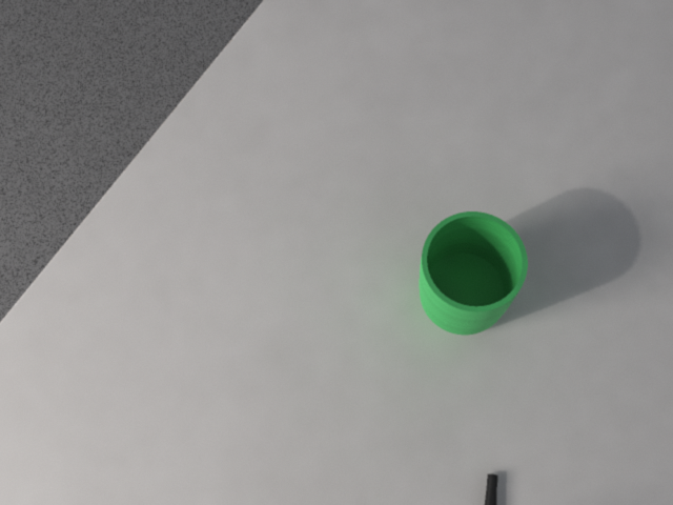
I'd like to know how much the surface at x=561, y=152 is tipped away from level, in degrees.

0

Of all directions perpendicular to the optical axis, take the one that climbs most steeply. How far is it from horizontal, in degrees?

20

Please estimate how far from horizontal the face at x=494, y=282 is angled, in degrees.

1

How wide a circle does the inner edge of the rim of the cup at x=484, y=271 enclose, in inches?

2

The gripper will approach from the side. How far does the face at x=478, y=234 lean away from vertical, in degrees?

2

